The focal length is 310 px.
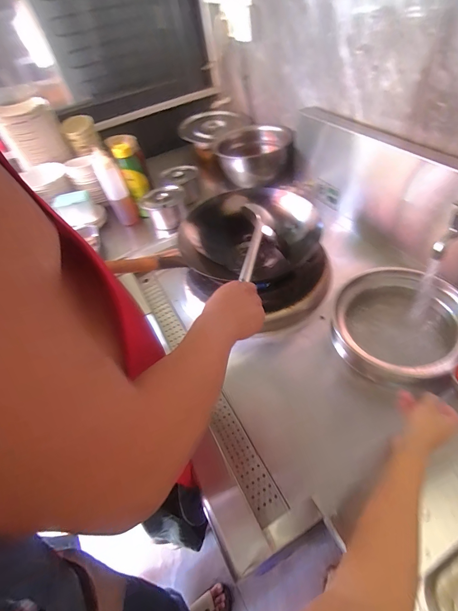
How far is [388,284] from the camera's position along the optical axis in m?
0.780

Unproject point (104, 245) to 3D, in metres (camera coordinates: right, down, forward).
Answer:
(-0.439, -0.213, 1.135)

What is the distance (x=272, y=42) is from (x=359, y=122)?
49.3 centimetres

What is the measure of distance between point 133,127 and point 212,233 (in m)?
0.928

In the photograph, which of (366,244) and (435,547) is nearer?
(435,547)

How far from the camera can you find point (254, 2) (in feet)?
3.552

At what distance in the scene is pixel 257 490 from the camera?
55.3cm

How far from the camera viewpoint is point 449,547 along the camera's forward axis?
1.348 ft

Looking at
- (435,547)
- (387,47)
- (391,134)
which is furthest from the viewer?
(391,134)

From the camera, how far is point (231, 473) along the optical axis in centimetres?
58.1

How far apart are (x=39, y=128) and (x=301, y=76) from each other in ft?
3.041

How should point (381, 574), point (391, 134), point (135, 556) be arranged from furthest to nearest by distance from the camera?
point (135, 556)
point (391, 134)
point (381, 574)

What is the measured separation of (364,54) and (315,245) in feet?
1.645

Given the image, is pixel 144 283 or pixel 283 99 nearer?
pixel 144 283

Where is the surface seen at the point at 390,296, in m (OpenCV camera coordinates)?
(0.419, -0.023, 0.776)

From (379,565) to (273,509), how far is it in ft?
0.885

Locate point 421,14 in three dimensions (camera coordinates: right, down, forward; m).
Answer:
(0.393, -0.592, 0.622)

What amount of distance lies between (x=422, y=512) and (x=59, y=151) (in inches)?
59.32

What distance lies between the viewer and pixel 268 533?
0.487m

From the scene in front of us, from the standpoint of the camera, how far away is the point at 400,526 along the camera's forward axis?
1.011 feet

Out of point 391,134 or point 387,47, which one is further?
point 391,134

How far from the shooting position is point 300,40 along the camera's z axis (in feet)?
3.132

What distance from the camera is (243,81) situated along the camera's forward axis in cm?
133.0
